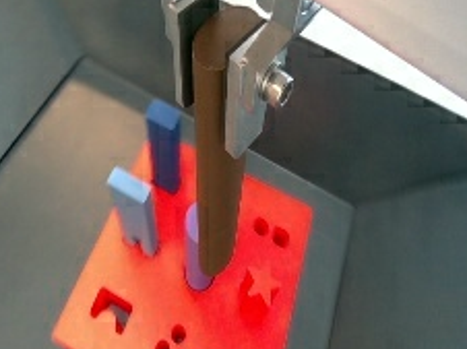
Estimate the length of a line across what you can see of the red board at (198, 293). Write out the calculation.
True size ≈ 22.7 cm
Edge pixels: (98, 243), (286, 337)
Size in the image = √((286 − 98)² + (337 − 243)²) = 210 px
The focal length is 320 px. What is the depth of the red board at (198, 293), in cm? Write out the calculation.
Distance from the camera = focal length × true size ÷ size in the image = 320 × 22.7 ÷ 210 = 34.6 cm
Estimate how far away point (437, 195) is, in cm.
39.3
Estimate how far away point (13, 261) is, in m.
0.41
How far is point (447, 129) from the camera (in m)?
0.37
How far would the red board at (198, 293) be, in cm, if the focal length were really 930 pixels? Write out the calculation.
Distance from the camera = focal length × true size ÷ size in the image = 930 × 22.7 ÷ 210 = 100.5 cm
